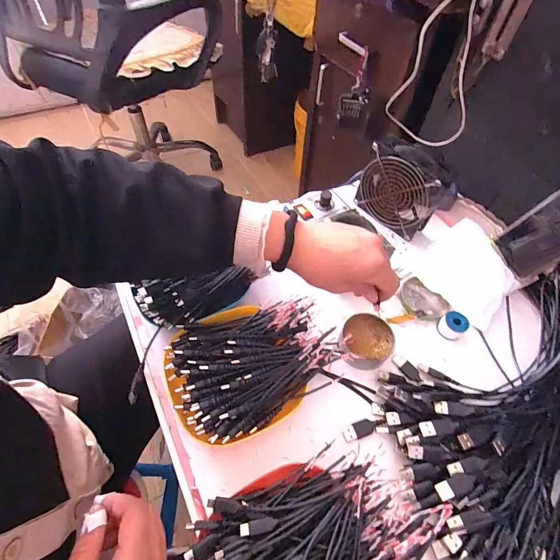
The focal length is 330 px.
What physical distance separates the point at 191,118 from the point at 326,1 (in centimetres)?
79.9

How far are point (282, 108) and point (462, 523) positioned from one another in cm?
122.8

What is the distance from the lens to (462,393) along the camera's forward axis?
367 mm

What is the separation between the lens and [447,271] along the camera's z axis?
47.3 centimetres

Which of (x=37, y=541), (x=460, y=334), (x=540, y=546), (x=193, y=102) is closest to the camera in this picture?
(x=37, y=541)

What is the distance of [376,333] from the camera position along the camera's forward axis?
1.318 ft

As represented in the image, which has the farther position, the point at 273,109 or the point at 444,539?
the point at 273,109

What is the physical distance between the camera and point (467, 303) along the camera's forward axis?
1.439 ft

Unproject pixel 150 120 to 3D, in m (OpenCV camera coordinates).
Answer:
(-0.483, -0.594, 1.220)

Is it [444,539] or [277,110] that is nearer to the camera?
[444,539]

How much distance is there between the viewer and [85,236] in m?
0.298

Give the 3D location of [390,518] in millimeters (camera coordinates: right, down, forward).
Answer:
(91, 197, 269)

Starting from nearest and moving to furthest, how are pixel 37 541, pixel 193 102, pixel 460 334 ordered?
pixel 37 541 < pixel 460 334 < pixel 193 102

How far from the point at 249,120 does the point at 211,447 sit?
3.995 feet

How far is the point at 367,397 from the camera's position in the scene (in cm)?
36.8

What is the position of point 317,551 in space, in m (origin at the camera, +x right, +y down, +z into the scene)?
(0.029, 0.209, 0.252)

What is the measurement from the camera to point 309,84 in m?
1.047

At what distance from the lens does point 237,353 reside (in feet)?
1.103

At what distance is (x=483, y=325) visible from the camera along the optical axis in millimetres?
426

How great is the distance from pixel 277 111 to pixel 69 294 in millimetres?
921

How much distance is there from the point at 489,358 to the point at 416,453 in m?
0.169

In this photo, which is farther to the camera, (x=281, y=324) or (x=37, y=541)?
(x=281, y=324)

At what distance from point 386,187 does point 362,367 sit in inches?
10.68
